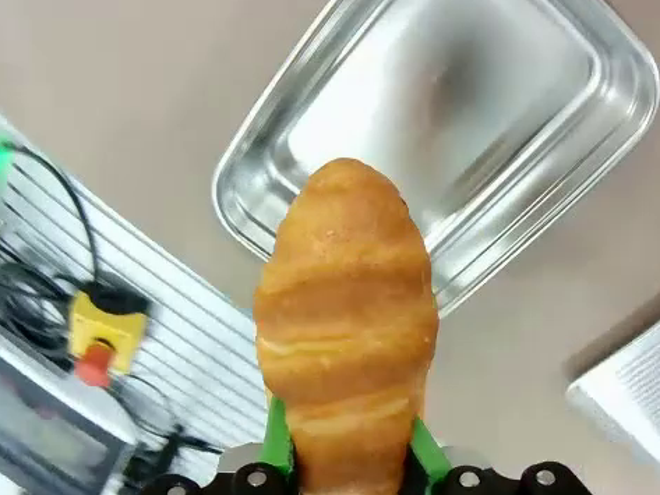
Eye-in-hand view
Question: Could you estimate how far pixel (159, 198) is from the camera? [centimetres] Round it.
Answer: 31 centimetres

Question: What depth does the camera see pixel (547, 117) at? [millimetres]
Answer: 228 millimetres

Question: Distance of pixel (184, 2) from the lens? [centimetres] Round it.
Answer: 24 centimetres

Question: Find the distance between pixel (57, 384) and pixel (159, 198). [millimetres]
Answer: 443 millimetres

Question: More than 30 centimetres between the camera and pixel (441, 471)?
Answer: No

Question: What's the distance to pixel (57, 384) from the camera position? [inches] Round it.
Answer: 23 inches

